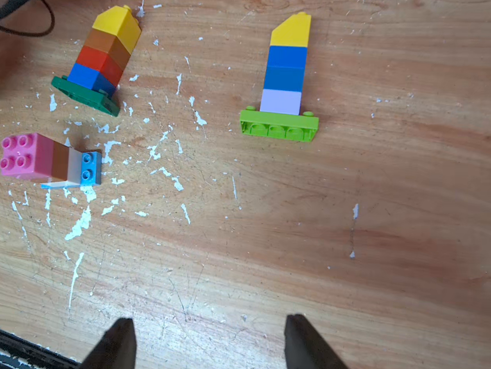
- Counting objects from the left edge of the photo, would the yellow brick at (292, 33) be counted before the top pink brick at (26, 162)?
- no
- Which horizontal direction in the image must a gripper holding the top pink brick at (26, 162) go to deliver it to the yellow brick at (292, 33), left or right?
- right
